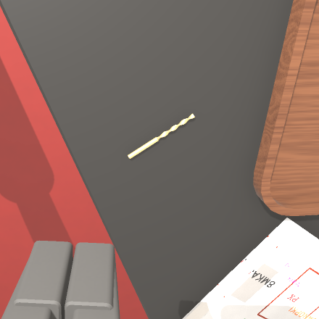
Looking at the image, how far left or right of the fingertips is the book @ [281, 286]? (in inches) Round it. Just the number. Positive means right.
6
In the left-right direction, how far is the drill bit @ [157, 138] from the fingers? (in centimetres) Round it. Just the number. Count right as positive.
4
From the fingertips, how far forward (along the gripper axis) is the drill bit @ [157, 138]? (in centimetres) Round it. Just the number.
17
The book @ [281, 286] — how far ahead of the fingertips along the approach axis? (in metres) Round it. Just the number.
0.19
